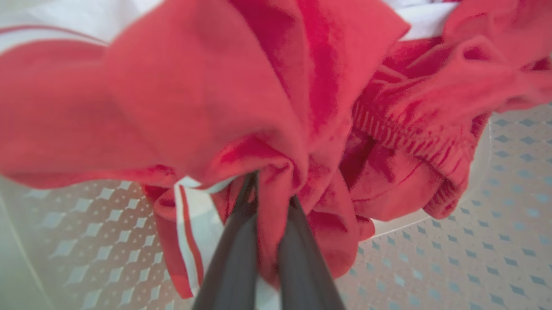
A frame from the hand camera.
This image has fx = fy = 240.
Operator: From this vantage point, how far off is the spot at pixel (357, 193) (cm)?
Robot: 13.5
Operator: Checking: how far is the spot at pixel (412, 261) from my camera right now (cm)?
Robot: 16.5
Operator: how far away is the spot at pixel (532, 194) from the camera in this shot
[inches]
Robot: 5.9
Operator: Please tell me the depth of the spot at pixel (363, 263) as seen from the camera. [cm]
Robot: 17.4
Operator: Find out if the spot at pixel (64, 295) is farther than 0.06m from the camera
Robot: yes
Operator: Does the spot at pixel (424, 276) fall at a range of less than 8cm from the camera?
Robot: no
